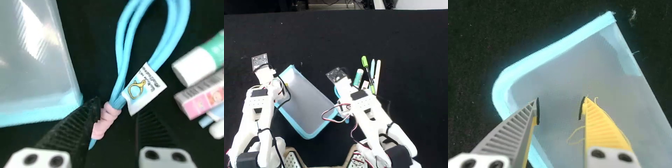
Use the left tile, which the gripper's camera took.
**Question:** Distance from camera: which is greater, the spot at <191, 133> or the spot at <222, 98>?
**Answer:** spot at <191, 133>

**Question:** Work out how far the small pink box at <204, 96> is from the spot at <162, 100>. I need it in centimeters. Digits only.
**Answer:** 3.1

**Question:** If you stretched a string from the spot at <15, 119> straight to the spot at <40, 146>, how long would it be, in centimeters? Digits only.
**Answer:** 7.8

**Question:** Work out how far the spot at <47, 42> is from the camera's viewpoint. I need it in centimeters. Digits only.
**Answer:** 12.5

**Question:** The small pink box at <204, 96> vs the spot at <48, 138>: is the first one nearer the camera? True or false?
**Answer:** false

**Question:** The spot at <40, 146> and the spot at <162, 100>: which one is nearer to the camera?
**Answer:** spot at <40, 146>

